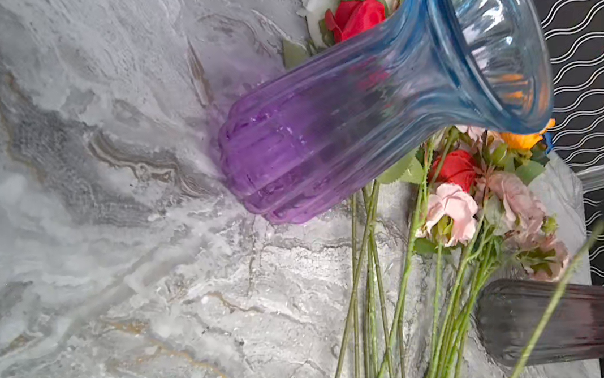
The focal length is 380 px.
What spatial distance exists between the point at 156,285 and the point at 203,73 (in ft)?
0.514

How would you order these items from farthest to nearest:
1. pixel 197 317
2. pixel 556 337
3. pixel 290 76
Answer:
1. pixel 556 337
2. pixel 197 317
3. pixel 290 76

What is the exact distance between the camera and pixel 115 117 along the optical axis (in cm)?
28.4

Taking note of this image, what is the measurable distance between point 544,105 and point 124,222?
260mm

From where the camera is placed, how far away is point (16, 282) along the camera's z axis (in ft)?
0.779

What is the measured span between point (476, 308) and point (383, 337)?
0.174m

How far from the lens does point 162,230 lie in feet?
0.927

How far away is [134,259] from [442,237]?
0.293 meters

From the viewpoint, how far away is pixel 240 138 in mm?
278

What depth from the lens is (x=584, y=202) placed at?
0.813 m

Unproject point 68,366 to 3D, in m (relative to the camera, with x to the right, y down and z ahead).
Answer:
(-0.127, 0.093, 0.239)

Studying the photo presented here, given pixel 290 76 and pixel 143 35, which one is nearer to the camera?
pixel 290 76

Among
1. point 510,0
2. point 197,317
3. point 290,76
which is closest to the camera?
point 510,0

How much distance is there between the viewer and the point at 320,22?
0.402 m

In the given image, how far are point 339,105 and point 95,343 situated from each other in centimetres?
19.3

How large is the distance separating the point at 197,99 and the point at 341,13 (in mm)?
148

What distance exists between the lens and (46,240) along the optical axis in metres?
0.249

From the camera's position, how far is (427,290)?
0.415m

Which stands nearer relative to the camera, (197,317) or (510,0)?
(510,0)

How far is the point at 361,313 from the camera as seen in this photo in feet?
1.168

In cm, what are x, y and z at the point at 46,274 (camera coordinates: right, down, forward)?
(-14.0, 4.6, 24.5)

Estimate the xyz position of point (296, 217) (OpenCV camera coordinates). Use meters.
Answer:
(-0.002, 0.020, 0.298)

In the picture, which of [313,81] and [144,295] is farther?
[144,295]
